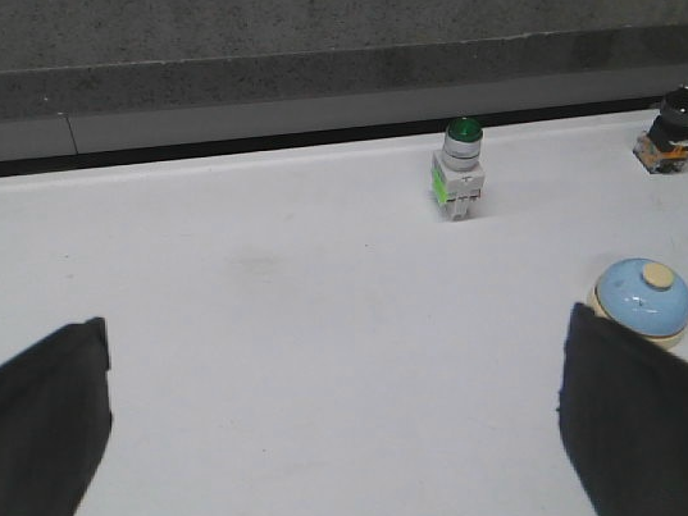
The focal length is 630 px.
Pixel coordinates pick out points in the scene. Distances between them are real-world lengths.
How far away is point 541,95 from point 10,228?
462 mm

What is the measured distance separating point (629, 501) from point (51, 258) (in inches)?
17.20

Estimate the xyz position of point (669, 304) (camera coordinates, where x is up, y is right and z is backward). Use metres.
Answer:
(-0.029, 0.206, -0.407)

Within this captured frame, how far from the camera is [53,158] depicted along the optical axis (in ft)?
1.667

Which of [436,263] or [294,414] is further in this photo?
[436,263]

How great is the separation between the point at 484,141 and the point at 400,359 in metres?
0.251

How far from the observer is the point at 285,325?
42.2 centimetres

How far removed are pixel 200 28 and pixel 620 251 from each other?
1.213ft

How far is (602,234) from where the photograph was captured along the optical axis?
496 mm

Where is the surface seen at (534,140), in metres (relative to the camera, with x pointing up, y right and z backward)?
(0.108, 0.175, -0.573)

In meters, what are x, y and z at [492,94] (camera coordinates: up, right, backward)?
(0.147, 0.134, -0.560)

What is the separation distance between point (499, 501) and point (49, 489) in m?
0.310

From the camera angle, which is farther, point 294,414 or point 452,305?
point 452,305

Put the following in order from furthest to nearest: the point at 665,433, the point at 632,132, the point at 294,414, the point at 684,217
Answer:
1. the point at 632,132
2. the point at 684,217
3. the point at 294,414
4. the point at 665,433

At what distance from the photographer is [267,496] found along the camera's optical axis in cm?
34.8

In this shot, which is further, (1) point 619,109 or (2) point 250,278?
(1) point 619,109

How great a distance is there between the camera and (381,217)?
49.6cm

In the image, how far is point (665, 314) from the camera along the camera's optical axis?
0.406 meters

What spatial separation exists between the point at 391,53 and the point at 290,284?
0.662 feet

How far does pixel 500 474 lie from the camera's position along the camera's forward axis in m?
0.363

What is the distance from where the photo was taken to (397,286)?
45.0 centimetres

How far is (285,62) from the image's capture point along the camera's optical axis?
47.4cm

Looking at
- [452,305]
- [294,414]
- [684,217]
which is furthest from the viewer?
[684,217]
